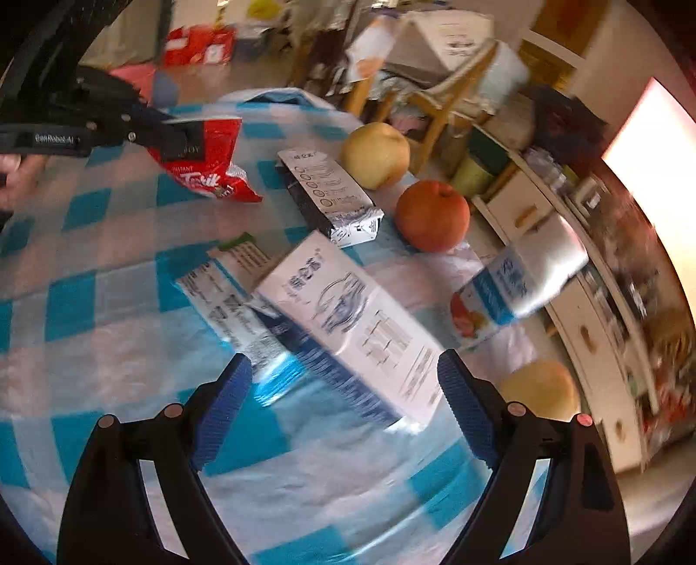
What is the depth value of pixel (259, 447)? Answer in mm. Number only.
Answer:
129
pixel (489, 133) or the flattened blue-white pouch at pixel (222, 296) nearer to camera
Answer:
flattened blue-white pouch at pixel (222, 296)
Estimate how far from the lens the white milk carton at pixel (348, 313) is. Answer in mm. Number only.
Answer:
144
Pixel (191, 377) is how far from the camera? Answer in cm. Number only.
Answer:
13.8
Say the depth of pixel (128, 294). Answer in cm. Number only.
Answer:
14.7
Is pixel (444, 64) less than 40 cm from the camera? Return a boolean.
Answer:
False
